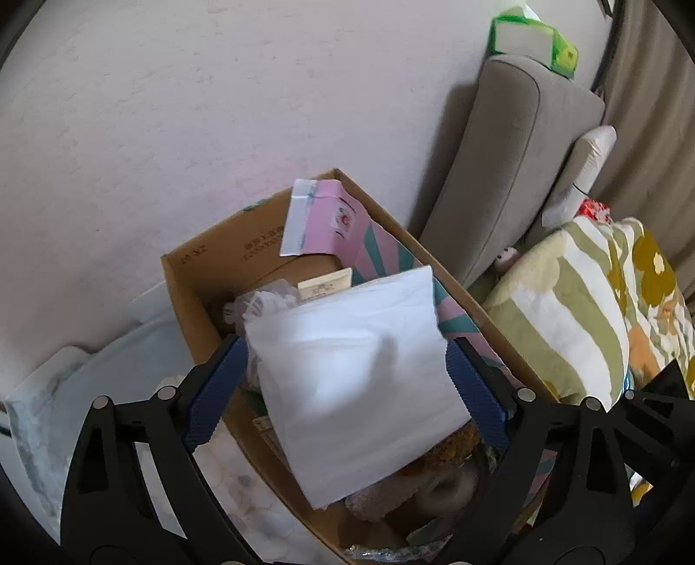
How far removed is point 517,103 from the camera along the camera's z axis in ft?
0.647

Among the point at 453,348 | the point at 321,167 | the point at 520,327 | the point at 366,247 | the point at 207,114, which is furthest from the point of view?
the point at 520,327

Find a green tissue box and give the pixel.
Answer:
(534, 39)

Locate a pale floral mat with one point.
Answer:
(108, 391)

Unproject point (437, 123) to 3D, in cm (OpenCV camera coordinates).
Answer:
(13.0, -20.9, 31.4)

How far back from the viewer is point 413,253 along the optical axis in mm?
179

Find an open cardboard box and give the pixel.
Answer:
[203, 304]

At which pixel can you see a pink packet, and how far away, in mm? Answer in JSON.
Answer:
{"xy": [321, 221], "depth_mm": 238}

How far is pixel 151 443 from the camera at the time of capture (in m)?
0.046

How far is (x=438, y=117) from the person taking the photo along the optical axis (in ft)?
1.002

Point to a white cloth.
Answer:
[356,370]

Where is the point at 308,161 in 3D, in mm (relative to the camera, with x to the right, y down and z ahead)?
(-36, -111, 247)

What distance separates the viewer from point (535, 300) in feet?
1.255

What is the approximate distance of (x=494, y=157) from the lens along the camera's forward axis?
254 mm

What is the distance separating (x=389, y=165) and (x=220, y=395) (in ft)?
1.066

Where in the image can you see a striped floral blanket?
(586, 313)

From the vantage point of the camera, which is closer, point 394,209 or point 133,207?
point 133,207

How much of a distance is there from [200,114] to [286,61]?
7.6 centimetres

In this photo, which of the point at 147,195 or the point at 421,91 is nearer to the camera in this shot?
the point at 147,195

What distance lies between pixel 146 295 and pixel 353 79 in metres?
0.294

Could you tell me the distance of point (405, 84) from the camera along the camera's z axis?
23.6cm

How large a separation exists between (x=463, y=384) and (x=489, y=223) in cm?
31.0

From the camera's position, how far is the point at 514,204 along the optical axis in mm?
325
